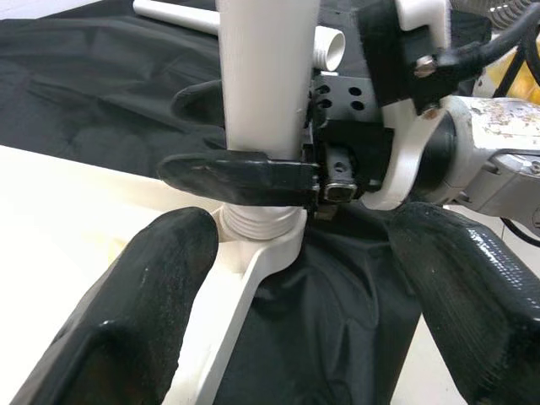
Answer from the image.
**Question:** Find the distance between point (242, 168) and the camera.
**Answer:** 13.4 cm.

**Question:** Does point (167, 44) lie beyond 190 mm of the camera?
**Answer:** Yes.

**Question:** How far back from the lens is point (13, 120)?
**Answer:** 30.5 cm.

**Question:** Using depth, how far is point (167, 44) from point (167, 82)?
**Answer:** 8.4 cm.

